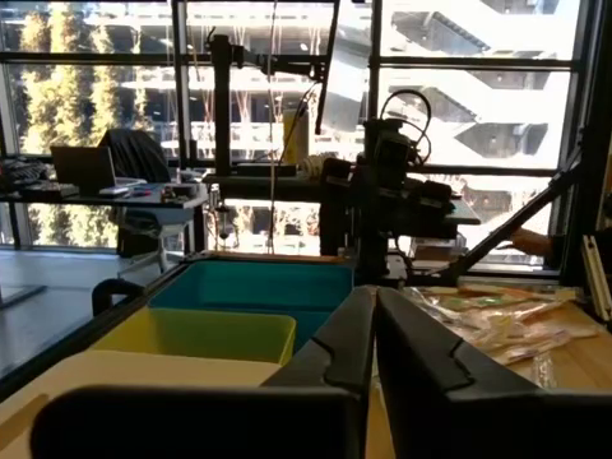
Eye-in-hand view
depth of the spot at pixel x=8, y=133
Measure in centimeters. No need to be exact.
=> Approximately 357 centimeters.
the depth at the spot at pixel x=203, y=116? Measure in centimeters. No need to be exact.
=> Approximately 337 centimeters.
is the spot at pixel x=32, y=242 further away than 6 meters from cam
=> No.
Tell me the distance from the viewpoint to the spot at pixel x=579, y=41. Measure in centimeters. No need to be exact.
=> Approximately 294 centimeters.
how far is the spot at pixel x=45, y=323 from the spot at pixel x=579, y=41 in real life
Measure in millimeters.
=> Approximately 4117 millimeters.
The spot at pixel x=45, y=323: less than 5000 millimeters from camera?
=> Yes.
